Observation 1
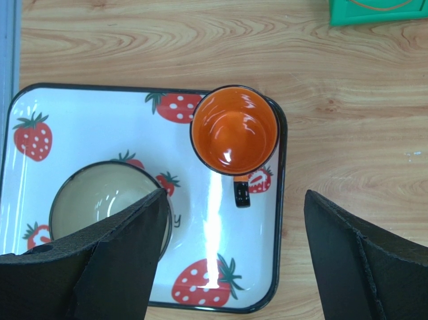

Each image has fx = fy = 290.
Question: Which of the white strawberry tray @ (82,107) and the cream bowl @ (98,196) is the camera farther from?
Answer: The white strawberry tray.

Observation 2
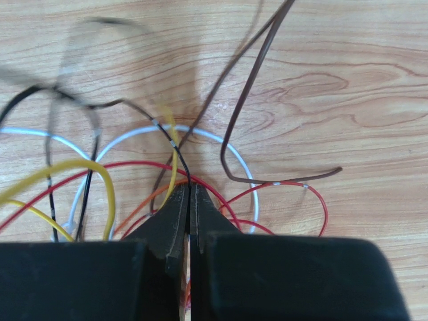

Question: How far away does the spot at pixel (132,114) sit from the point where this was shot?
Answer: About 13.1 cm.

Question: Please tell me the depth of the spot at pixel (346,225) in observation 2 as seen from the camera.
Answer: About 18.0 cm.

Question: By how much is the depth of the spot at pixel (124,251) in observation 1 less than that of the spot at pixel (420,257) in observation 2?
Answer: 10.8 cm.

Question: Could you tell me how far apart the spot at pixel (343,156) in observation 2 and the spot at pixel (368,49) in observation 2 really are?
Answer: About 5.3 cm.

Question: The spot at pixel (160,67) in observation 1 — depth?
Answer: About 38.9 cm.

